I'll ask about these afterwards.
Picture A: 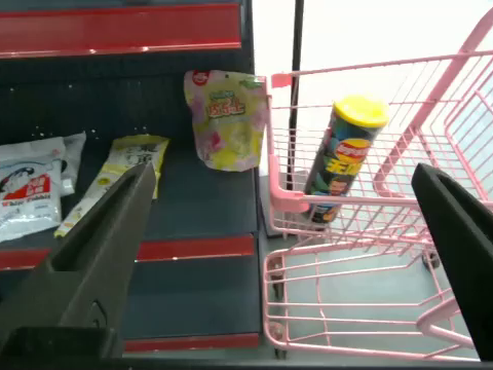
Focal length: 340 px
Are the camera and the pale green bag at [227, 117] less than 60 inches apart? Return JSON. {"result": true}
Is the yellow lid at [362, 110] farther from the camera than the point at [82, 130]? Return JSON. {"result": false}
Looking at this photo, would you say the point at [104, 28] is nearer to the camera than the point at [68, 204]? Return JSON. {"result": true}
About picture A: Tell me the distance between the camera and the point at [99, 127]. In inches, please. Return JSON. {"result_in": 30.9}
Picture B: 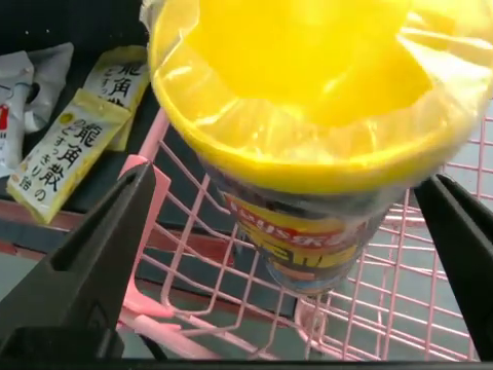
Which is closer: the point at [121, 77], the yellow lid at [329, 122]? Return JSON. {"result": "yellow lid at [329, 122]"}
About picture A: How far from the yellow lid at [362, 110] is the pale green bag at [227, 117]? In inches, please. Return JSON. {"result_in": 13.4}
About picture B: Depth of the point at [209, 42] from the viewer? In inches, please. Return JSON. {"result_in": 2.4}
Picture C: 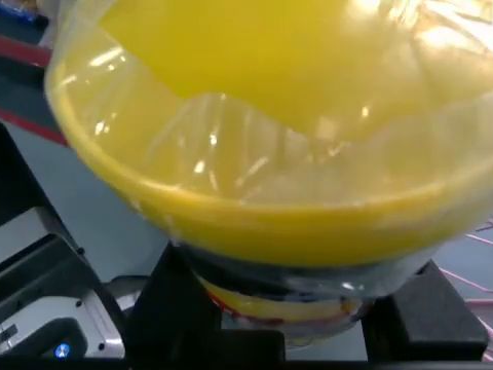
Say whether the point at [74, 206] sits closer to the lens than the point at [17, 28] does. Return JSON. {"result": false}
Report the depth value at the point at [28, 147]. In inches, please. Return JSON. {"result_in": 49.1}
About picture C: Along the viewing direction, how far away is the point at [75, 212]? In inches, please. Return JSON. {"result_in": 43.8}
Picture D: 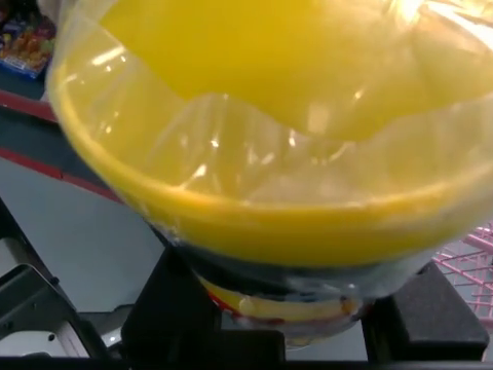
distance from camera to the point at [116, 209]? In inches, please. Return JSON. {"result_in": 47.1}
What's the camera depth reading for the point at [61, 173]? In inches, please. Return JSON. {"result_in": 48.3}
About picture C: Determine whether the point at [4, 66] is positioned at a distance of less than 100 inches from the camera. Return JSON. {"result": true}
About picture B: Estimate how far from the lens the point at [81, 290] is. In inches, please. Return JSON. {"result_in": 2.8}
